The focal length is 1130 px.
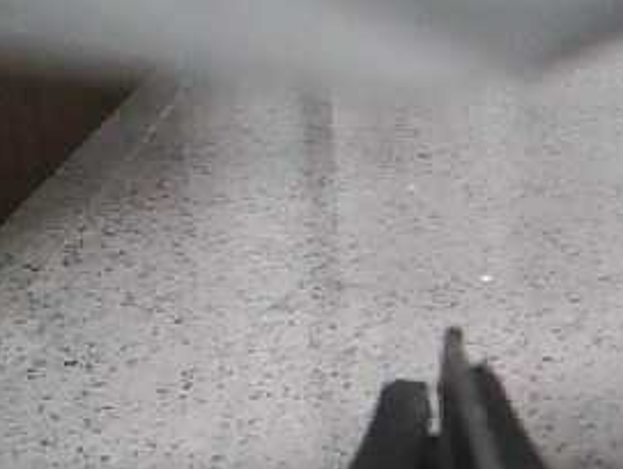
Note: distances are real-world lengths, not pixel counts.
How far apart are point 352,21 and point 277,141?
31.0 centimetres

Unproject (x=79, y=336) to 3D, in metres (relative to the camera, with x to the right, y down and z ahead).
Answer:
(-0.069, 0.030, 0.353)

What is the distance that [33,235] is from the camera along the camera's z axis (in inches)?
16.50

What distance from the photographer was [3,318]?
366mm

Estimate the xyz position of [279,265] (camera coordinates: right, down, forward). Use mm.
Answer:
(-11, 10, 386)

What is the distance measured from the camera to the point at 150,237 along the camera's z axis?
41.2 cm

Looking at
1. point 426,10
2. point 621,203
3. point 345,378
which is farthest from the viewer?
point 621,203

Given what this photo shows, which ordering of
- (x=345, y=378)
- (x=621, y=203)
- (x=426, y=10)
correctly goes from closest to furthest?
1. (x=426, y=10)
2. (x=345, y=378)
3. (x=621, y=203)

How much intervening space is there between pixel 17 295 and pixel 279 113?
18.4 cm

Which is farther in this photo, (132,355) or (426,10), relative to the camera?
(132,355)

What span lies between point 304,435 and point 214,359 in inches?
1.88

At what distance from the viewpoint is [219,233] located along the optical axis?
16.25 inches

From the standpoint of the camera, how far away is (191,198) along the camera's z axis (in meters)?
0.442

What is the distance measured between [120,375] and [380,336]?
75 mm

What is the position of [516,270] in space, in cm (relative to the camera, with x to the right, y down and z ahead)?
(6.8, 1.2, 37.3)

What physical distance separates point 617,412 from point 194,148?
24.9 centimetres

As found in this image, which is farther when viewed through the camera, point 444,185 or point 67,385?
point 444,185

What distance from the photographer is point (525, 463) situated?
3.69 inches

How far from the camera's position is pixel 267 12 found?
18.3 centimetres

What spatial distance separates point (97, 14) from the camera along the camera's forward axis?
186 mm

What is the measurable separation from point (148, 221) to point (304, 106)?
0.135 m

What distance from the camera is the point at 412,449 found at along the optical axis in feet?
0.319

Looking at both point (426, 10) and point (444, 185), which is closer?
point (426, 10)
